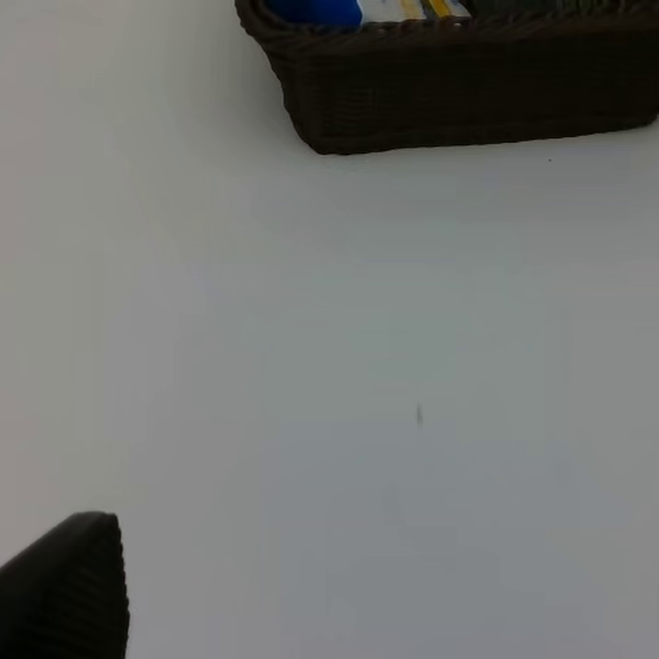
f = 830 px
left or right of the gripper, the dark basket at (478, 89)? right
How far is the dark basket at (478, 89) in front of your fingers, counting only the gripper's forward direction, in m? 0.397m
